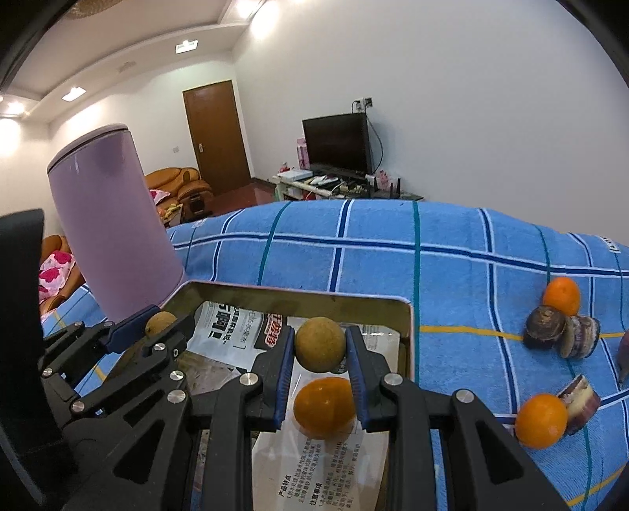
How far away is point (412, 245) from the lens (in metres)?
0.222

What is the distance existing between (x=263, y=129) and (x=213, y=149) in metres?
1.160

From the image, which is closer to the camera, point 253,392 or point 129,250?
point 253,392

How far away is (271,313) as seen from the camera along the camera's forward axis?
208 mm

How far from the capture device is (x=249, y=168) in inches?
156.95

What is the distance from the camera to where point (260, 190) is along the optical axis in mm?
3654

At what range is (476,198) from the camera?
1051 millimetres

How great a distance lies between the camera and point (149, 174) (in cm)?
296.5

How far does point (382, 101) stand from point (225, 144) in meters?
3.246

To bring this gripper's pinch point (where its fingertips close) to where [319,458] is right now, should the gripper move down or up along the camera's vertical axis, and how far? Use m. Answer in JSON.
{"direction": "down", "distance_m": 0.076}

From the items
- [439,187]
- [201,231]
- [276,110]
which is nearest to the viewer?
[201,231]

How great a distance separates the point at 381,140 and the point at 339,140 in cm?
32.9

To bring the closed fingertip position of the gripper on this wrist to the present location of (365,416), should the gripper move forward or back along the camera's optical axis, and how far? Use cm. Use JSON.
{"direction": "back", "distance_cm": 6.4}

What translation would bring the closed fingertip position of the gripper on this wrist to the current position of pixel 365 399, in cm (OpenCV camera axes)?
(1.5, 0.6, -5.7)

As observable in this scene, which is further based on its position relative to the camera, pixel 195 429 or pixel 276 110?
pixel 276 110

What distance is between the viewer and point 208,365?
180 millimetres

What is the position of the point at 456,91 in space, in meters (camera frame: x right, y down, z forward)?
(0.709, -0.922, 0.825)

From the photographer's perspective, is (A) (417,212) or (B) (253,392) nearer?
(B) (253,392)

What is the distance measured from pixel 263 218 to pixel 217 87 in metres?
4.406

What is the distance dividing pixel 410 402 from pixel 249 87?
158.18 inches

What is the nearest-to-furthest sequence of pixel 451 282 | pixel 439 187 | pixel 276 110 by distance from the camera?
pixel 451 282, pixel 439 187, pixel 276 110

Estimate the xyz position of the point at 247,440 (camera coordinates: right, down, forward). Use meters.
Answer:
(-0.021, 0.050, 0.056)

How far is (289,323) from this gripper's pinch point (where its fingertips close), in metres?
0.078

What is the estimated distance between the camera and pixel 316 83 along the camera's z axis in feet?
5.447

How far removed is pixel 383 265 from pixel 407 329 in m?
0.079

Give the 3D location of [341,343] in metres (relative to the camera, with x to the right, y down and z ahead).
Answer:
(0.011, 0.035, 0.113)

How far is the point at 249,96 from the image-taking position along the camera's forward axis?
290.3 cm
